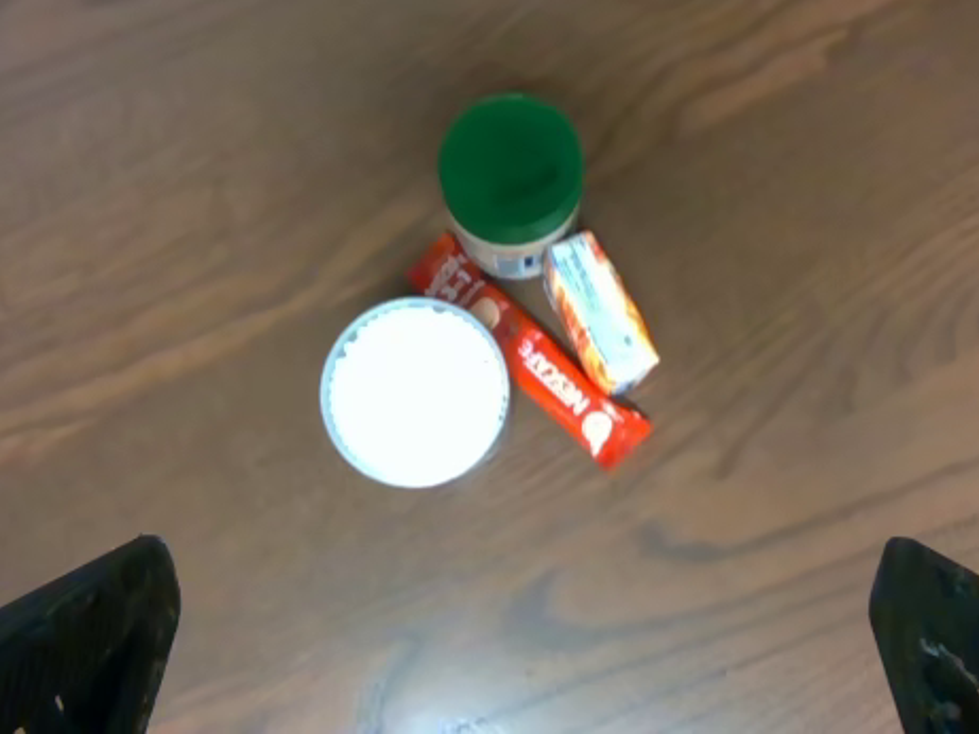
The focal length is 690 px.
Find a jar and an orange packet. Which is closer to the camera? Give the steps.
Jar: at (510, 160), depth ≈ 30.7 cm
Orange packet: at (604, 425), depth ≈ 35.3 cm
Comparison: 30.7 < 35.3
Answer: jar
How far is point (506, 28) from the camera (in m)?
0.413
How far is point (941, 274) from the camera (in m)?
0.374
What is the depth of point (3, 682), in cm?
6.6
